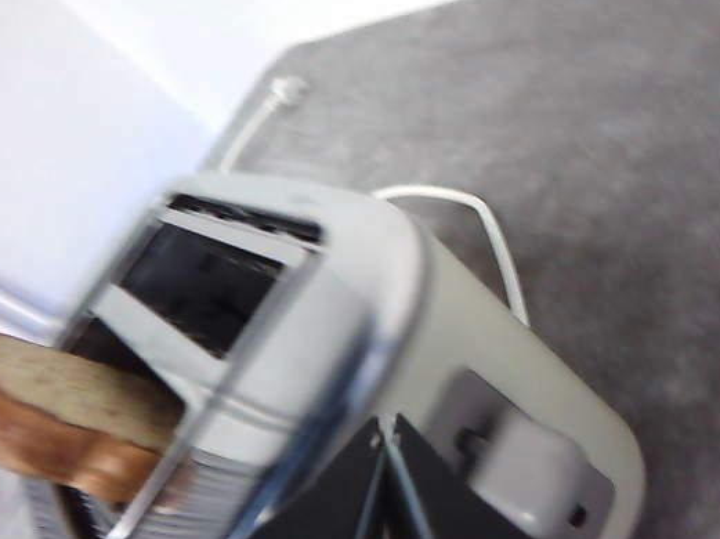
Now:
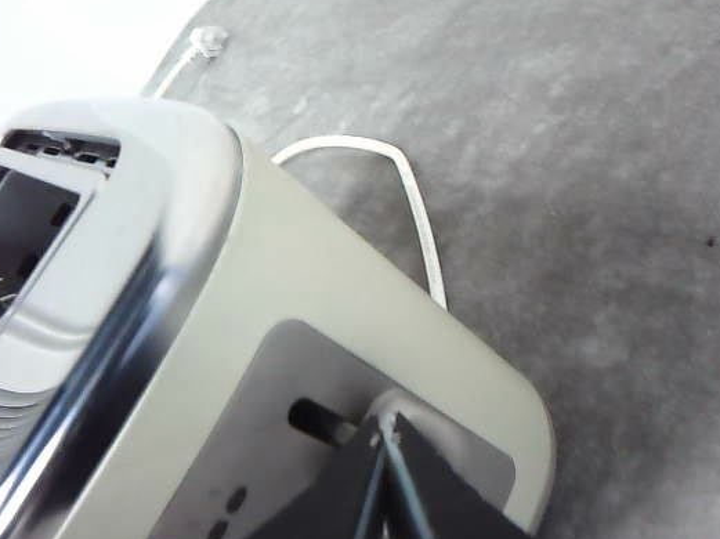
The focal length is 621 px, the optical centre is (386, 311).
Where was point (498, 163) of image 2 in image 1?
[578, 217]
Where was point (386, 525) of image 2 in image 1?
on the gripper
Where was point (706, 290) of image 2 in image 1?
out of view
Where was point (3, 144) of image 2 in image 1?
[167, 204]
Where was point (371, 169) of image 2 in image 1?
[455, 216]
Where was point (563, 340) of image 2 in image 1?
[646, 380]
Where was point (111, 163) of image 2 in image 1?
[304, 238]
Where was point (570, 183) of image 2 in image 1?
[649, 237]
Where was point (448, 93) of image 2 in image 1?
[528, 150]
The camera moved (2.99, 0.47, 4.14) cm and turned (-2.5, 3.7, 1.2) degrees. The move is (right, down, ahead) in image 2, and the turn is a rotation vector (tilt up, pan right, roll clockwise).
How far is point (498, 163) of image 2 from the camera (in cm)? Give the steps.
Same point in image 1: (578, 217)
Lens distortion: small
With the camera's turn undone = (578, 217) rotated by (2.5, -3.7, -1.2) degrees = (534, 187)
Parallax in x = 534 - 498 = 36 px
Pixels from centre = 534 - 386 = 148 px
Depth = (focal length × move right - pixels from centre × move ahead) / parallax = (621 × 2.99 - 148 × 4.14) / 36 = (1856.79 - 612.72) / 36 = 1244.07 / 36 = 34.6 cm
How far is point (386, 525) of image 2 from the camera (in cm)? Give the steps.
Same point in image 1: it moves with the camera, so can't triangulate
Estimated depth ≈ 11.7 cm
